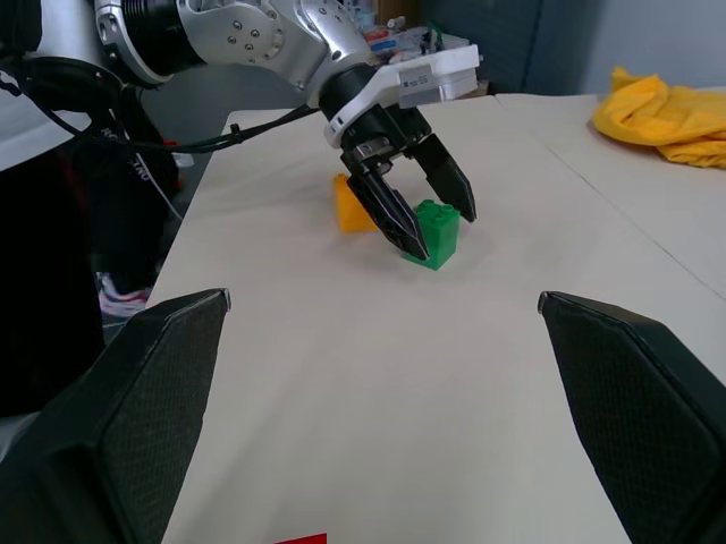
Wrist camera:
**How far is point <301, 275> from me, looking through this camera? Give it in centimeters. Answer in JSON.**
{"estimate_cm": 32.5}

**Estimate depth: point <315, 320>. Give it in centimeters. Answer in JSON.**
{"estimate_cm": 28.7}

**Which has more distance from the camera: point <683, 93> or point <207, 362>? Answer in JSON.**
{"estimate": "point <683, 93>"}

**What is the direct line distance between point <315, 320> and point <120, 81>? Give it in centimeters. Answer in JSON.**
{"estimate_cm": 22.6}

**which of point <447, 203> and point <315, 24> does the camera see from farther away
Answer in JSON.**
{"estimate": "point <447, 203>"}

**how far away is point <301, 275> from point <447, 203>
Give it in centimeters. Answer in JSON.**
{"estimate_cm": 12.9}

**Give me the direct distance from point <683, 93> to point <207, 362>. Give it in centimeters. Answer in JSON.**
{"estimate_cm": 73.5}

**Guess how far point <120, 81> is from the lens. Give it in centimeters. Answer in JSON.**
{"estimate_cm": 32.1}

